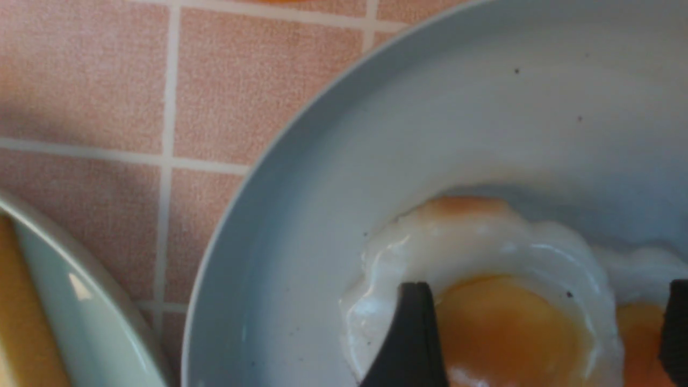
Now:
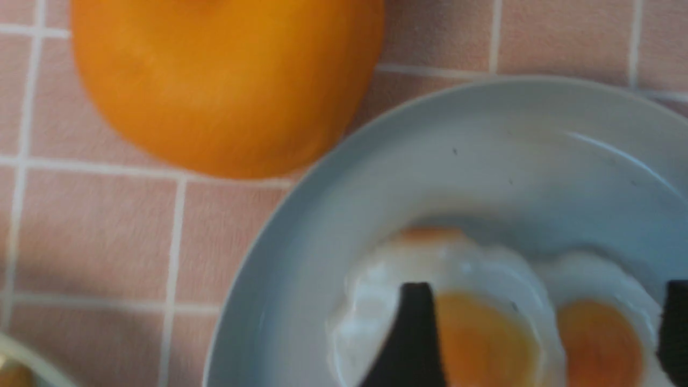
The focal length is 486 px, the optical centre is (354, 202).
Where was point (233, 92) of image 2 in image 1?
out of view
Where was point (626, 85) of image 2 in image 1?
out of view
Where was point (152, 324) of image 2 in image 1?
[147, 178]
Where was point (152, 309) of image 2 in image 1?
[147, 161]
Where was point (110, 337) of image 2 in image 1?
[100, 191]
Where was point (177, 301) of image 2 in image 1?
[176, 154]
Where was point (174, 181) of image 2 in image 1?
[166, 7]
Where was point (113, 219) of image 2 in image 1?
[95, 52]
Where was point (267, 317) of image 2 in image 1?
[280, 176]
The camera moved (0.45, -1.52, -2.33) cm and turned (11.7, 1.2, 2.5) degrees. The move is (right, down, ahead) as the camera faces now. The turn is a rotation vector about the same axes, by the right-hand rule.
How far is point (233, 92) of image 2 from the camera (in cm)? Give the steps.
In image 1: out of view, so can't triangulate
Estimated depth ≈ 10.8 cm
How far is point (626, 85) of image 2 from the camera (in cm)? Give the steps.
In image 1: out of view, so can't triangulate
Estimated depth ≈ 16.9 cm
